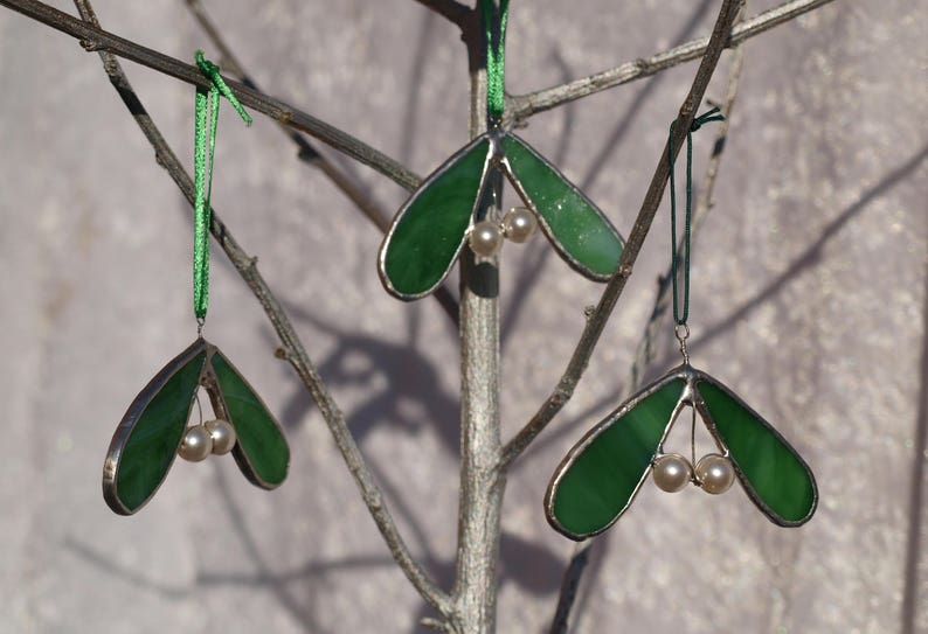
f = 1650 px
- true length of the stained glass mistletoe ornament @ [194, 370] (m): 0.106
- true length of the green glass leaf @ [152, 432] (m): 0.045
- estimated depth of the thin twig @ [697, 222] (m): 0.473
